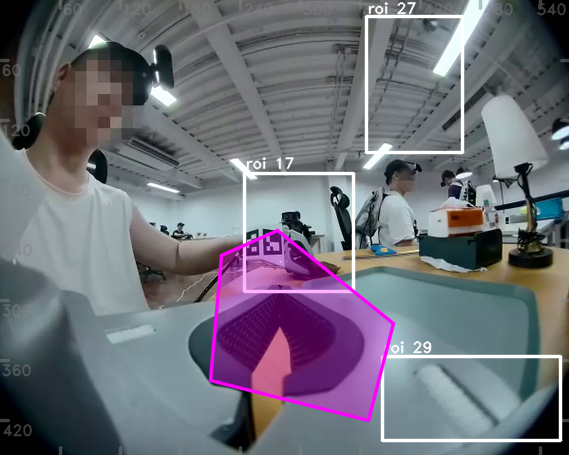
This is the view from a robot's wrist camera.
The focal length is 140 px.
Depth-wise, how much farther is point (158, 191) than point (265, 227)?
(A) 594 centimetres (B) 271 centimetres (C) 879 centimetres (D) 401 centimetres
D
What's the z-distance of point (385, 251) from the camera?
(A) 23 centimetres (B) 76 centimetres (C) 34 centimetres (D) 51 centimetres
D
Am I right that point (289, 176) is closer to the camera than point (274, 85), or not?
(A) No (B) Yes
A
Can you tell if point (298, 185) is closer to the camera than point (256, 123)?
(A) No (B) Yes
A
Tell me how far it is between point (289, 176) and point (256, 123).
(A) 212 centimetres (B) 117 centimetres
A
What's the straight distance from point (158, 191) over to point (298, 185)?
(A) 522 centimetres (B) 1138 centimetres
A
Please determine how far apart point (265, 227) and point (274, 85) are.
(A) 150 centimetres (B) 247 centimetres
B
